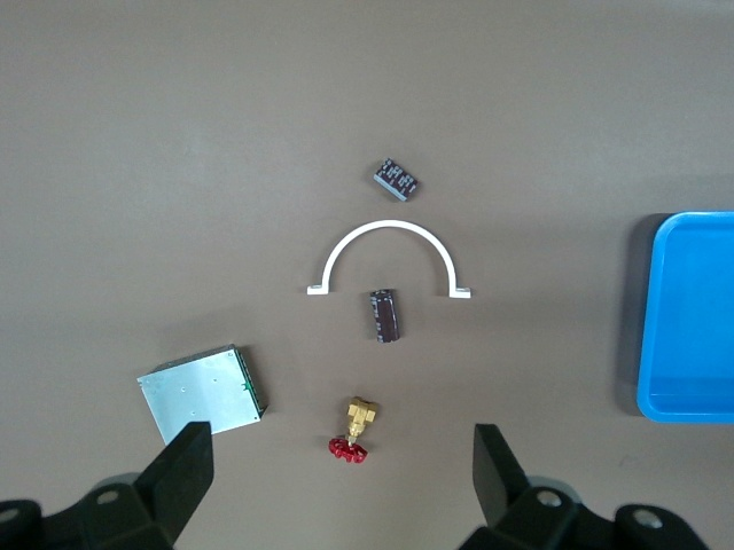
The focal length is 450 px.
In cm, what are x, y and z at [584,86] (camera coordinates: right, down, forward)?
(25.1, -22.7, 51.7)

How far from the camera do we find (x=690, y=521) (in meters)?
0.61

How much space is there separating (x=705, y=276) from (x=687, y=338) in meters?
0.08

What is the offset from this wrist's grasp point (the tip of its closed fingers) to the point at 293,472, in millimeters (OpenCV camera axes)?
(-96, 202, 442)

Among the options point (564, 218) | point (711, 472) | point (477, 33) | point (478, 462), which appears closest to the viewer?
point (478, 462)

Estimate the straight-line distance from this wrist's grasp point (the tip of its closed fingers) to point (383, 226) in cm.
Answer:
38.4

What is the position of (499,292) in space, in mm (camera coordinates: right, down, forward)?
(162, 16, 560)

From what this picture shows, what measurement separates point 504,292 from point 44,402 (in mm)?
628

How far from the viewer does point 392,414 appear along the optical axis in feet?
1.93

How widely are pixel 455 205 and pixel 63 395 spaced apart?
0.57m

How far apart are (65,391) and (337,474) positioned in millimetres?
383

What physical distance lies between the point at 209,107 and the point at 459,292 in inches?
14.67

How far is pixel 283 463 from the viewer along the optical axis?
604mm

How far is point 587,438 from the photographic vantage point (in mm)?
590

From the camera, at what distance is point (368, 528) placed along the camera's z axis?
61.8cm

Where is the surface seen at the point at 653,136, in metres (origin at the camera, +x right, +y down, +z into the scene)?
(0.337, -0.171, 0.525)

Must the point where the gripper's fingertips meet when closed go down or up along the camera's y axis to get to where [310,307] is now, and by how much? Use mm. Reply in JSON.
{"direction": "up", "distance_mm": 27}

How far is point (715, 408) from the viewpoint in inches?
21.71

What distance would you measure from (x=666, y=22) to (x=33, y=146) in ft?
2.50

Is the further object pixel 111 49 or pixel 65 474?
pixel 65 474

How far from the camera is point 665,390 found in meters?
0.57

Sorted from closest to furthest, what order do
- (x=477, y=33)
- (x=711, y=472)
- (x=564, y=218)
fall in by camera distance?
(x=477, y=33) < (x=564, y=218) < (x=711, y=472)

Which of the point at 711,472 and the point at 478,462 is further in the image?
the point at 711,472

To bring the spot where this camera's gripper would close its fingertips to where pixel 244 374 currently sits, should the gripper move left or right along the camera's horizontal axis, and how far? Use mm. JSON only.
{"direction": "left", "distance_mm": 146}

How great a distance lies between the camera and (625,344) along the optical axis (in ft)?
1.86

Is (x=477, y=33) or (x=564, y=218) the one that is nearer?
(x=477, y=33)

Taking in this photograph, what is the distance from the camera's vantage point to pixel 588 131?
52.5cm
